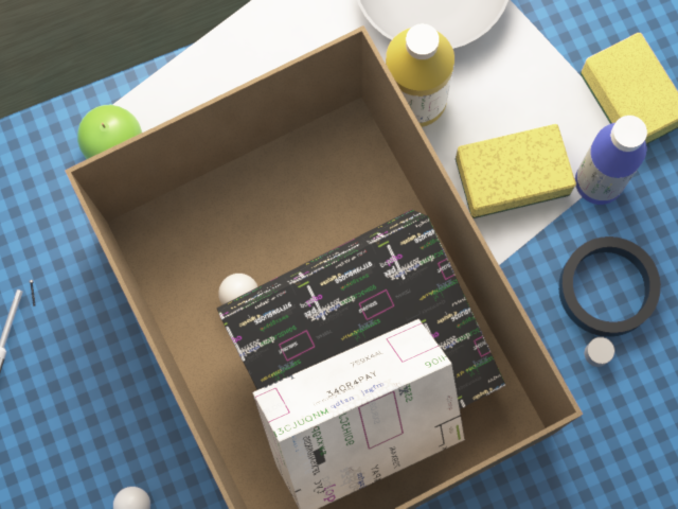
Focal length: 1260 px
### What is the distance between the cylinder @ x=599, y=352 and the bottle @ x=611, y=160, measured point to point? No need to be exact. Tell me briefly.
Approximately 0.2 metres.

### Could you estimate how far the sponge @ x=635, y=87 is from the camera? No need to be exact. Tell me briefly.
Roughly 1.3 metres.

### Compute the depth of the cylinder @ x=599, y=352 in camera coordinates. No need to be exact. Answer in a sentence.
Its depth is about 1.2 metres.

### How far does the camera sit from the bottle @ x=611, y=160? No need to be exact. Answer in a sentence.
It's about 1.2 metres away.

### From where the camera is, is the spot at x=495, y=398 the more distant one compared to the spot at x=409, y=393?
Yes.

